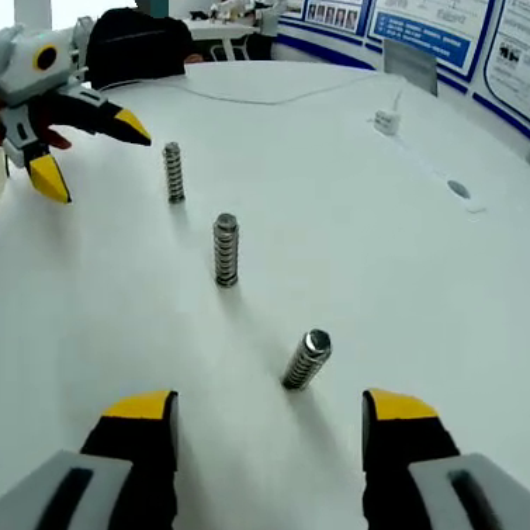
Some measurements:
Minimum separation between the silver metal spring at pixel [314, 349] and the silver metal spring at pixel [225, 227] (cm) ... 7.4
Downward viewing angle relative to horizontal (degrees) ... 50
